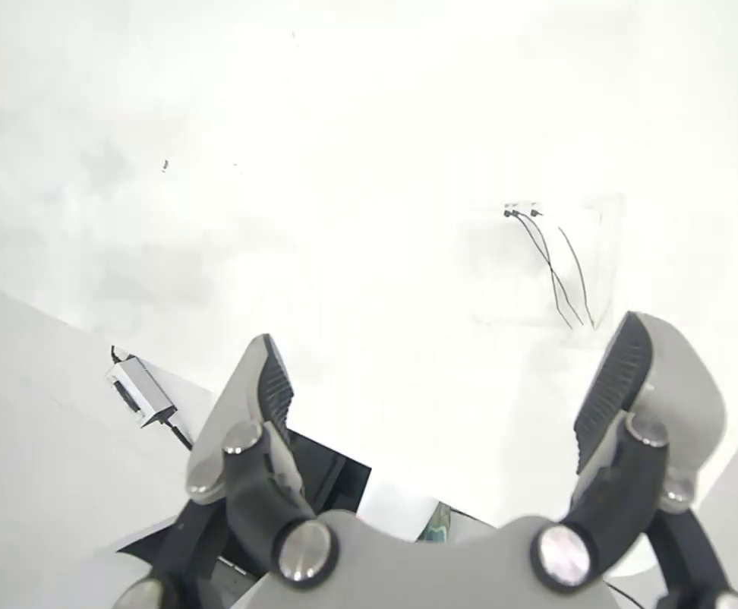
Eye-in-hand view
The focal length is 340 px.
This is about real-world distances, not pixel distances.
- measured distance the spot at (364, 140) to the spot at (37, 399): 2.351 metres
- closer one (the spot at (541, 20), the table at pixel (301, 88)): the spot at (541, 20)
- distance from camera to the spot at (512, 194): 0.226 metres
